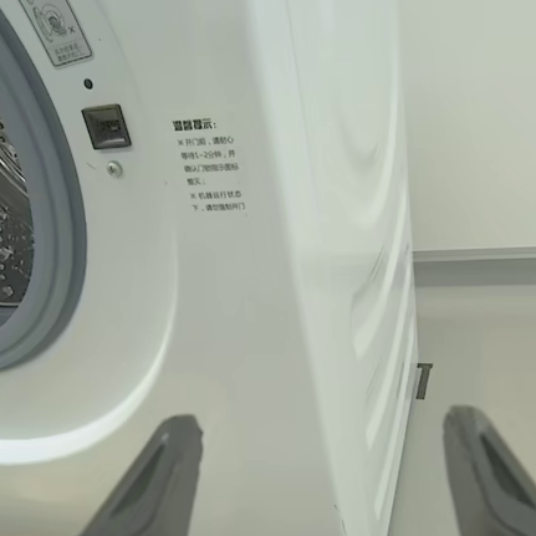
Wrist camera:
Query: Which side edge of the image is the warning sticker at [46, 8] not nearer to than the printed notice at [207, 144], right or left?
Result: Right.
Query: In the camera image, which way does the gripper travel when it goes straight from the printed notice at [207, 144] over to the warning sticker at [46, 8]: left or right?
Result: Left.
